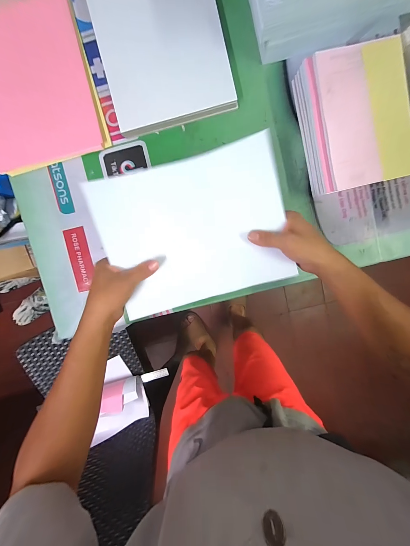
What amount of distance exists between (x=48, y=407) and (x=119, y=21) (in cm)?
59.6

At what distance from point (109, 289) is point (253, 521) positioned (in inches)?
11.61

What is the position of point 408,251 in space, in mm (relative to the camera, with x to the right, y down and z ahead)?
(405, -43, 440)

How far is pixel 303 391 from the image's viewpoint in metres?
1.17

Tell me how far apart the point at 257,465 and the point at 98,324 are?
26.9cm

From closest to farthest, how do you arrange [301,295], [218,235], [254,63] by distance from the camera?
[218,235]
[254,63]
[301,295]

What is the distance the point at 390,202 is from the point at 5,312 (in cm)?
164.2

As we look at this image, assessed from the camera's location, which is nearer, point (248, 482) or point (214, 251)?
point (248, 482)

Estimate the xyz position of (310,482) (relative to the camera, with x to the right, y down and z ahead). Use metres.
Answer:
(0.106, 0.213, 0.223)

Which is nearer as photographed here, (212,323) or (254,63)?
(254,63)

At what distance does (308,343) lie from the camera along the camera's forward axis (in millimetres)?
1176

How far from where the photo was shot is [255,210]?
1.111ft

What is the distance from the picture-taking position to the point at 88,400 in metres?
0.31

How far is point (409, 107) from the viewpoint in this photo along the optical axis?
35.1 centimetres

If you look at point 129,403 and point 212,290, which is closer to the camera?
point 212,290

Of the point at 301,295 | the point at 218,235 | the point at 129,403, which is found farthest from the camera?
the point at 301,295

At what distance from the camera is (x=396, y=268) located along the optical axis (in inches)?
46.59

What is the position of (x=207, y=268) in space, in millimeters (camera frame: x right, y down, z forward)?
(5, -8, 353)

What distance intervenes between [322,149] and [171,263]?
1.031 feet

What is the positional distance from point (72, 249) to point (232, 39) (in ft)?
1.60

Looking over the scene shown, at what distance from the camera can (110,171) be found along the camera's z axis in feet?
1.39

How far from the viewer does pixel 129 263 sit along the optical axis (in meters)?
0.34

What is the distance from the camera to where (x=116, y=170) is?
0.42m
